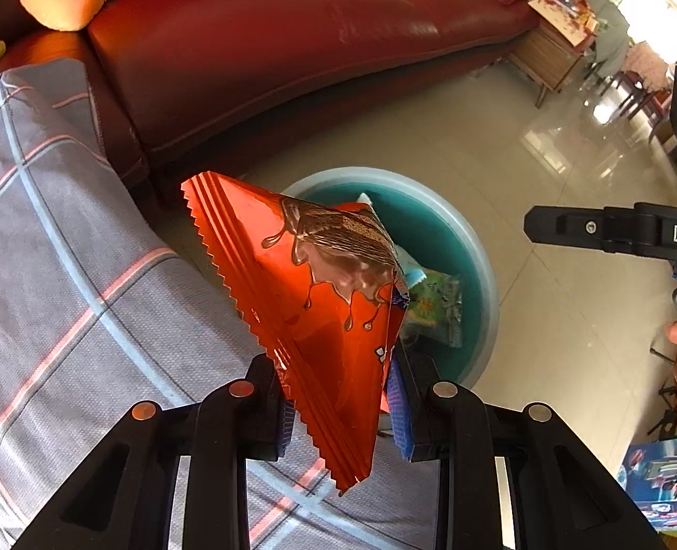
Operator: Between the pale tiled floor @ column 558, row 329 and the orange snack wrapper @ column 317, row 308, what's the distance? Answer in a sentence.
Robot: Taking depth into account, the pale tiled floor @ column 558, row 329 and the orange snack wrapper @ column 317, row 308 are 1.01 metres apart.
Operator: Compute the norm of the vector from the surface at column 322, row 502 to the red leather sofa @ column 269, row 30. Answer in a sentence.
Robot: The Euclidean distance from the surface at column 322, row 502 to the red leather sofa @ column 269, row 30 measures 0.57 metres.
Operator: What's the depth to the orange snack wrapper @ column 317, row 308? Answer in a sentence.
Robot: From the viewpoint of this photo, the orange snack wrapper @ column 317, row 308 is 0.08 metres away.
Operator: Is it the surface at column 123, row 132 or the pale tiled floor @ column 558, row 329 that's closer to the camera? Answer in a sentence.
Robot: Between the surface at column 123, row 132 and the pale tiled floor @ column 558, row 329, the lens is nearest to the surface at column 123, row 132.
